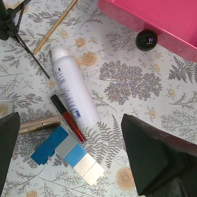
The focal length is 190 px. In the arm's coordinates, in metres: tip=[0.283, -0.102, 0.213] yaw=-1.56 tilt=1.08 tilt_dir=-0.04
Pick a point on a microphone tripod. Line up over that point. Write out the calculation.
Microphone tripod: at (3, 25)
Going straight down, the gripper lands at: (63, 126)
Error right in the picture ≈ -0.099 m
Error up in the picture ≈ 0.162 m
Picture right, in the arm's axes = (cos(yaw), sin(yaw)) = (cos(-1.56), sin(-1.56)) = (0.011, -1.000)
Picture up, in the arm's axes = (-sin(yaw), cos(yaw)) = (1.000, 0.011)
Move = error right × picture right + error up × picture up = -0.099 × (0.011, -1.000) + 0.162 × (1.000, 0.011) = (0.161, 0.101) m
Target = tip + move = (0.283, -0.102) + (0.161, 0.101) = (0.444, -0.001) m
Length of the move = √(0.161² + 0.101²) = 0.190 m
Lined up before moving (within 0.02 m)? 0.190 ≥ 0.02, so no
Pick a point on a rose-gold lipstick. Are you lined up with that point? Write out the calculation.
Rose-gold lipstick: at (39, 124)
Going straight down, the gripper lands at: (63, 126)
Error right in the picture ≈ -0.039 m
Error up in the picture ≈ 0.004 m
Picture right, in the arm's axes = (cos(yaw), sin(yaw)) = (cos(-1.56), sin(-1.56)) = (0.011, -1.000)
Picture up, in the arm's axes = (-sin(yaw), cos(yaw)) = (1.000, 0.011)
Move = error right × picture right + error up × picture up = -0.039 × (0.011, -1.000) + 0.004 × (1.000, 0.011) = (0.004, 0.039) m
Target = tip + move = (0.283, -0.102) + (0.004, 0.039) = (0.287, -0.063) m
Length of the move = √(0.004² + 0.039²) = 0.039 m
Lined up (within 0.02 m)? 0.039 ≥ 0.02, so no
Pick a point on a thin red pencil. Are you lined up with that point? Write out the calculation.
Thin red pencil: at (67, 118)
Going straight down, the gripper lands at: (63, 126)
Error right in the picture ≈ 0.011 m
Error up in the picture ≈ 0.016 m
Picture right, in the arm's axes = (cos(yaw), sin(yaw)) = (cos(-1.56), sin(-1.56)) = (0.011, -1.000)
Picture up, in the arm's axes = (-sin(yaw), cos(yaw)) = (1.000, 0.011)
Move = error right × picture right + error up × picture up = 0.011 × (0.011, -1.000) + 0.016 × (1.000, 0.011) = (0.016, -0.011) m
Target = tip + move = (0.283, -0.102) + (0.016, -0.011) = (0.299, -0.113) m
Length of the move = √(0.016² + (-0.011)²) = 0.019 m
Lined up (within 0.02 m)? 0.019 < 0.02, so yes
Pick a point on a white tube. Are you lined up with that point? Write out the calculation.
White tube: at (74, 91)
Going straight down, the gripper lands at: (63, 126)
Error right in the picture ≈ 0.021 m
Error up in the picture ≈ 0.059 m
Picture right, in the arm's axes = (cos(yaw), sin(yaw)) = (cos(-1.56), sin(-1.56)) = (0.011, -1.000)
Picture up, in the arm's axes = (-sin(yaw), cos(yaw)) = (1.000, 0.011)
Move = error right × picture right + error up × picture up = 0.021 × (0.011, -1.000) + 0.059 × (1.000, 0.011) = (0.059, -0.020) m
Target = tip + move = (0.283, -0.102) + (0.059, -0.020) = (0.342, -0.122) m
Length of the move = √(0.059² + (-0.020)²) = 0.062 m
Lined up (within 0.02 m)? 0.062 ≥ 0.02, so no
